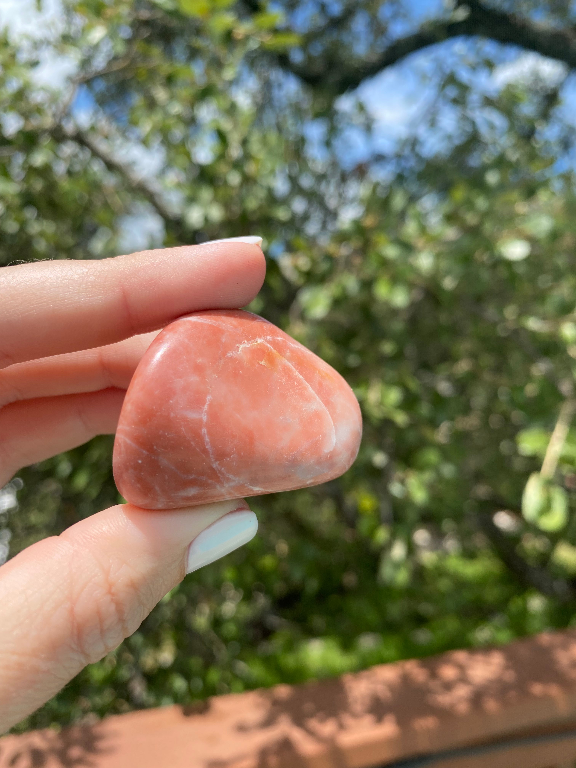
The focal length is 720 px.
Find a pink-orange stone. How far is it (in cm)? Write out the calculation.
Pixel: (231, 415)
Edges: (116, 434), (355, 399)
Size in pixels = √((355 - 116)² + (434 - 399)²) = 242 px
Physical size ≈ 4.5 cm
Depth = focal length × physical size / size in pixels = 720 × 4.5 / 242 = 13.4 cm
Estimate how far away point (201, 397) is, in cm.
13.0
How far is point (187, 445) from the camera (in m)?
0.13
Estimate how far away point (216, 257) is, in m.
0.15
